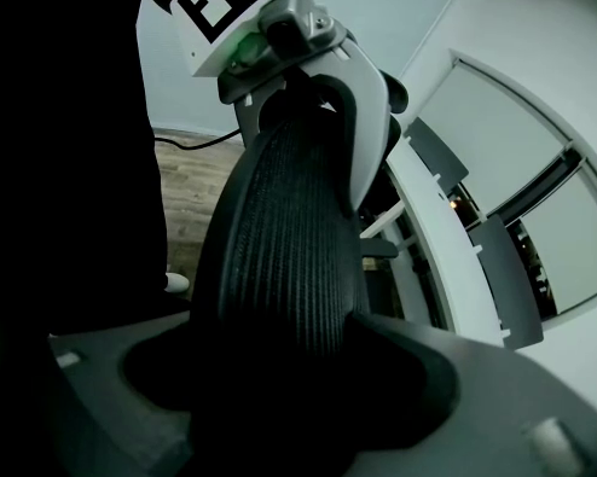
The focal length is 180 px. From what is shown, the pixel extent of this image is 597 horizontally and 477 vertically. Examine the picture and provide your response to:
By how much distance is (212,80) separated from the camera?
108.1cm

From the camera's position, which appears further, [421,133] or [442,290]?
[421,133]

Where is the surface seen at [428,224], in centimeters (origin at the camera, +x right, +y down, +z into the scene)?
(66.8, -6.3, 83.0)

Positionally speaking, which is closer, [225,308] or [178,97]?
[225,308]

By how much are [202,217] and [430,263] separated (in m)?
1.38

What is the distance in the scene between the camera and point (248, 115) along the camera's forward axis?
111 mm

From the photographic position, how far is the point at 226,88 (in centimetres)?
10.5

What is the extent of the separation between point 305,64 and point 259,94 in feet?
0.13

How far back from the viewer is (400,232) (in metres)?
1.73

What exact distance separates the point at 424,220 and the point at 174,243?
4.751ft

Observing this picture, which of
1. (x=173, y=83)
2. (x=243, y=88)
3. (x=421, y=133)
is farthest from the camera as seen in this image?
(x=421, y=133)

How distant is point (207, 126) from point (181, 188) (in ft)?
2.46

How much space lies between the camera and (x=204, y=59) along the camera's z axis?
7.3 centimetres

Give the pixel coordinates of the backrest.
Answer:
(287, 263)

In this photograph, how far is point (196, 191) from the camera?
123.4cm

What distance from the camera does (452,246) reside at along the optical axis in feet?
2.74

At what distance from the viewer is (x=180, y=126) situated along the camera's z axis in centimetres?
137.2

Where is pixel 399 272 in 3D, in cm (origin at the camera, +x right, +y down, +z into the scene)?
(97.7, 33.9, 165.7)
